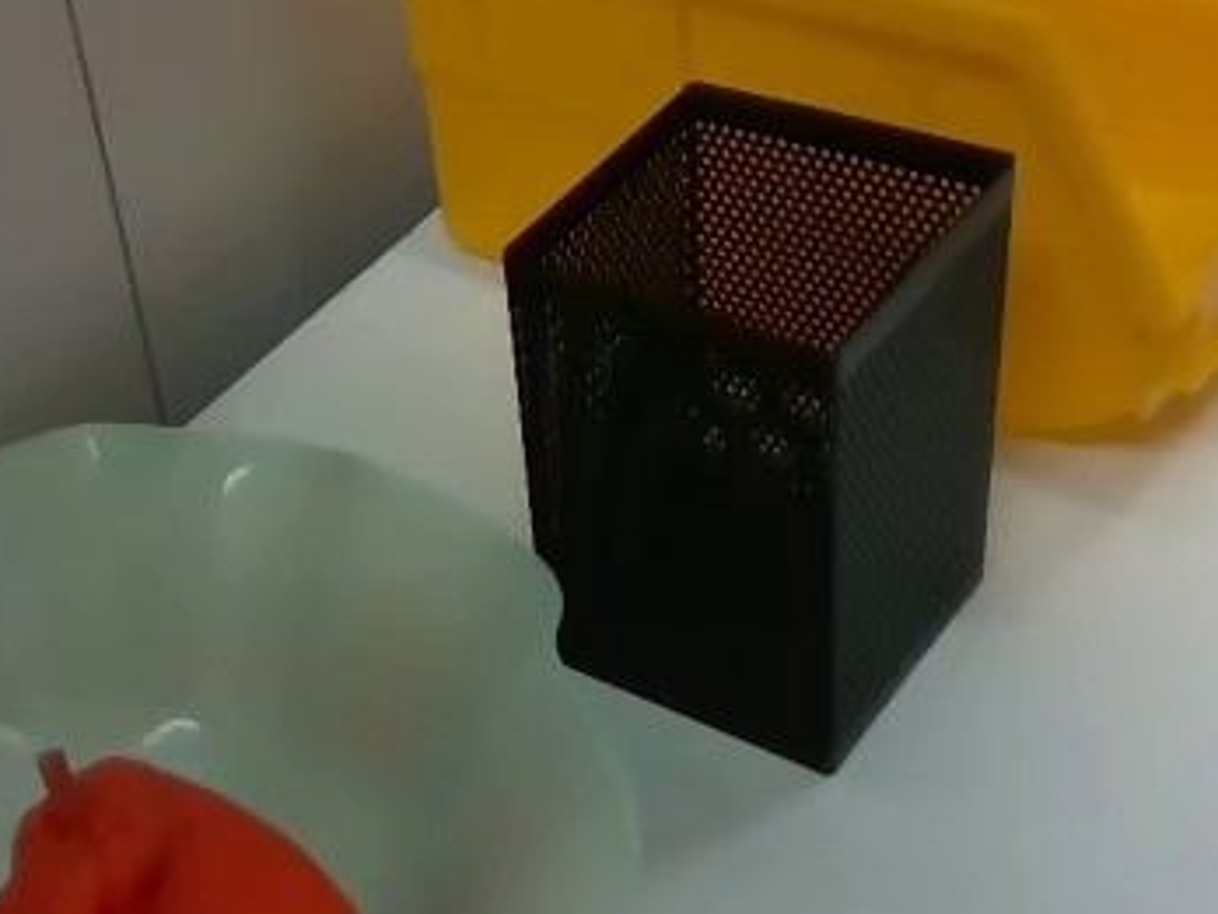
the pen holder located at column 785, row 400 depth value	38 centimetres
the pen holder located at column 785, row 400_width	10 centimetres
